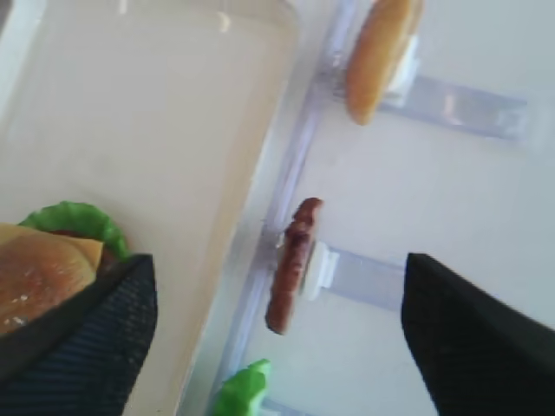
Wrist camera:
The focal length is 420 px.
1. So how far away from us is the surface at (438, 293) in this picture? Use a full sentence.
By my estimate, the surface at (438, 293) is 98 mm from the camera.
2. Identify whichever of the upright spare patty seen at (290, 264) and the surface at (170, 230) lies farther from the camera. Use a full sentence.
Given the upright spare patty seen at (290, 264) and the surface at (170, 230), the farther one from the lens is the surface at (170, 230).
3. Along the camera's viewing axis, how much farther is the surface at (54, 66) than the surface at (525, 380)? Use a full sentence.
Relative to the surface at (525, 380), the surface at (54, 66) is further back by 306 mm.
